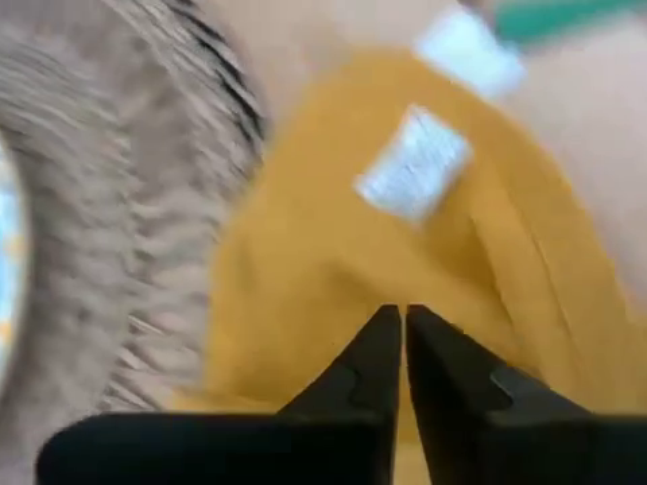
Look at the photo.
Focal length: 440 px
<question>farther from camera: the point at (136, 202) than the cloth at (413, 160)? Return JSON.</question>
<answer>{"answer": true}</answer>
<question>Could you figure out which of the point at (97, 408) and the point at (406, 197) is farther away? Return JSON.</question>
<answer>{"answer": "point at (97, 408)"}</answer>
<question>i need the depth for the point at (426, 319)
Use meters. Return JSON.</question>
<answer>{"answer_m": 0.093}</answer>
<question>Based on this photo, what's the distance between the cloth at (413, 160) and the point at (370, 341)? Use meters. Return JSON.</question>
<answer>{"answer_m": 0.087}</answer>
